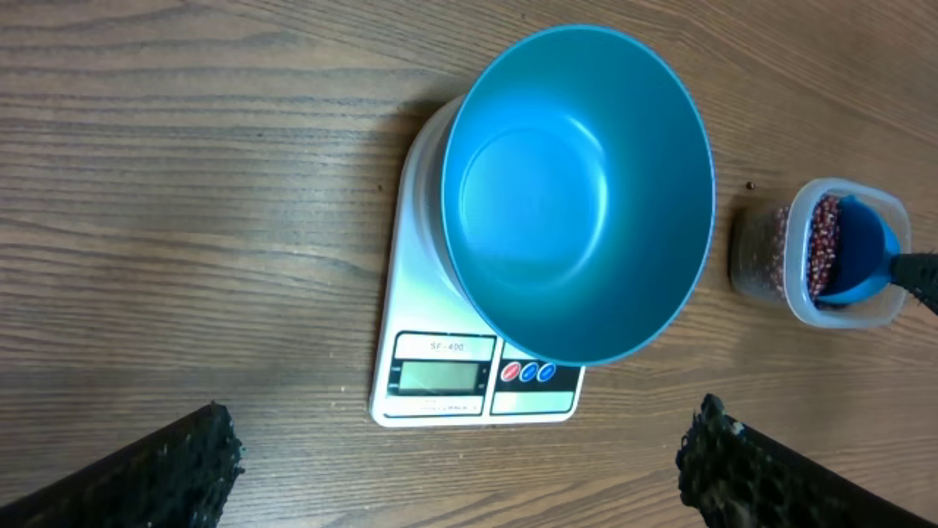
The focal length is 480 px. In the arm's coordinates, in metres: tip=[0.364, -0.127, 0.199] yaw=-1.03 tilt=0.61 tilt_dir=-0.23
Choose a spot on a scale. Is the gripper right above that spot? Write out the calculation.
Scale: pixel (458, 379)
Spot straight below the gripper: (316, 310)
Error right in the picture ≈ 0.085 m
Error up in the picture ≈ -0.047 m
Picture right, in the arm's axes = (cos(yaw), sin(yaw)) = (cos(-1.03), sin(-1.03)) = (0.515, -0.857)
Picture up, in the arm's axes = (-sin(yaw), cos(yaw)) = (0.857, 0.515)
Move = error right * picture right + error up * picture up = 0.085 * (0.515, -0.857) + (-0.047) * (0.857, 0.515) = (0.003, -0.097) m
Goal = tip + move = (0.364, -0.127) + (0.003, -0.097) = (0.367, -0.224) m
Distance to move = sqrt(0.003^2 + (-0.097)^2) = 0.097 m
Lined up (within 0.02 m)? 0.097 >= 0.02, so no
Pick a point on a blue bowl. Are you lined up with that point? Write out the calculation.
Blue bowl: pixel (578, 189)
Spot straight below the gripper: (316, 310)
Error right in the picture ≈ 0.156 m
Error up in the picture ≈ 0.075 m
Picture right, in the arm's axes = (cos(yaw), sin(yaw)) = (cos(-1.03), sin(-1.03)) = (0.515, -0.857)
Picture up, in the arm's axes = (-sin(yaw), cos(yaw)) = (0.857, 0.515)
Move = error right * picture right + error up * picture up = 0.156 * (0.515, -0.857) + 0.075 * (0.857, 0.515) = (0.145, -0.095) m
Goal = tip + move = (0.364, -0.127) + (0.145, -0.095) = (0.509, -0.222) m
Distance to move = sqrt(0.145^2 + (-0.095)^2) = 0.173 m
Lined up (within 0.02 m)? 0.173 >= 0.02, so no
